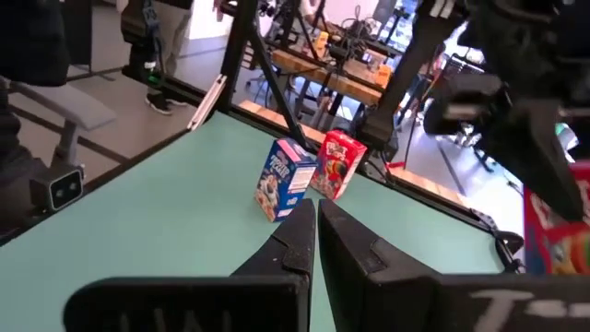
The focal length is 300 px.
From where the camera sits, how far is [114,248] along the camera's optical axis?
363 millimetres

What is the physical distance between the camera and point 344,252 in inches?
2.80

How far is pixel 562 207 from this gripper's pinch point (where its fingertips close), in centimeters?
17.5

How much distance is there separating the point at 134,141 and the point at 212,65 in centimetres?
194.7

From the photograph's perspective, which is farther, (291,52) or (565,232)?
(291,52)

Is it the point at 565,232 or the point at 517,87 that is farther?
the point at 517,87

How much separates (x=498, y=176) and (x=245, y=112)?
3.989 metres

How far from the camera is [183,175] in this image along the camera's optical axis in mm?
522

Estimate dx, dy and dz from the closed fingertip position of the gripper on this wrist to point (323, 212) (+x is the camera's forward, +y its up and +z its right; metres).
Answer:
(-0.017, 0.004, -0.001)

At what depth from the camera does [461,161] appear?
12.168 ft

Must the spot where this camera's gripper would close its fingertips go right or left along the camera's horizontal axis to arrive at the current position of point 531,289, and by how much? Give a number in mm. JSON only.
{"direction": "right", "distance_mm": 18}

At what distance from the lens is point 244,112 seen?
799 mm

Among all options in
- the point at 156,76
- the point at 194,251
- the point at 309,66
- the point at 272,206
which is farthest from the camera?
the point at 309,66

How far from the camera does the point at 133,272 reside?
1.136 ft

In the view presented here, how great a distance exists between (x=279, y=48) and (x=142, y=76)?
3.902 ft

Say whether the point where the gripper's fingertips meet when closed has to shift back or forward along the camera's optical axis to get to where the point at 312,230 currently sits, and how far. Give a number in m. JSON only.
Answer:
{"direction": "back", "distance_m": 0.029}

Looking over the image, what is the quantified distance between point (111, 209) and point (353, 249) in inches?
16.97

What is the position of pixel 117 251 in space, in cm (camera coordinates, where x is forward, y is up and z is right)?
(36.1, -10.4, -21.1)

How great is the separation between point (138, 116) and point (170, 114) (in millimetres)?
246

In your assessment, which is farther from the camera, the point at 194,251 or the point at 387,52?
the point at 387,52

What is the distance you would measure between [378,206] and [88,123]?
60.9 cm

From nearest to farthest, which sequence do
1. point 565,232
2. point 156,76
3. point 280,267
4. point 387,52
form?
1. point 280,267
2. point 565,232
3. point 156,76
4. point 387,52

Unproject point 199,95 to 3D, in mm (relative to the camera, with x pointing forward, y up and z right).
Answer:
(792, 183, -245)

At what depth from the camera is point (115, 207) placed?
414 millimetres

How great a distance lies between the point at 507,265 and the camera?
2.071 ft

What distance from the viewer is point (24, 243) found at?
1.083 feet

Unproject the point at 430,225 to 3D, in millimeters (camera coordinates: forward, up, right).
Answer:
(666, -134, 306)
